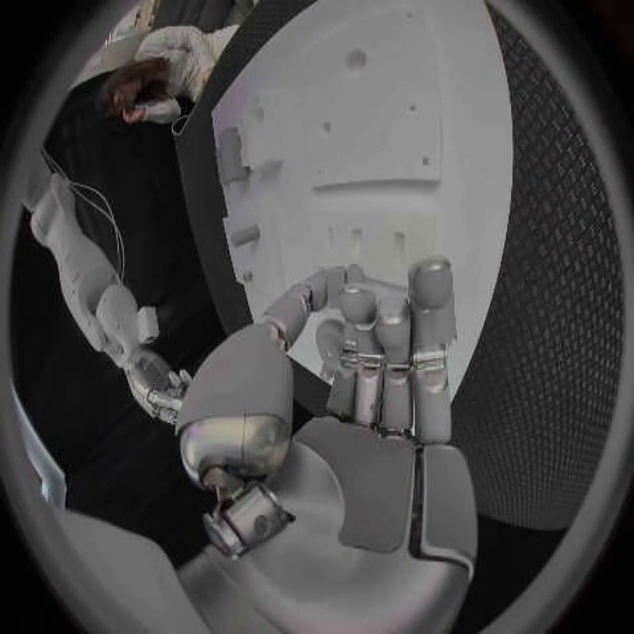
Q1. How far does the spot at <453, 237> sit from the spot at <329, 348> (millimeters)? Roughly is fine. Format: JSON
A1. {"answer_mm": 157}

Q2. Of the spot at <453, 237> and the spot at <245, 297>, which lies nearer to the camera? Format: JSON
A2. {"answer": "spot at <453, 237>"}

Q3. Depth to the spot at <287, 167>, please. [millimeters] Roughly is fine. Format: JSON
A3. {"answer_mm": 168}

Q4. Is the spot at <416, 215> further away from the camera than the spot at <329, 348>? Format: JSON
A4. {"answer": false}

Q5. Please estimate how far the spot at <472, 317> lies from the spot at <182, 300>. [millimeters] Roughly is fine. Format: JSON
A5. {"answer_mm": 1490}

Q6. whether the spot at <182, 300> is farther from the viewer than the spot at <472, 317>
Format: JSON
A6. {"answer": true}

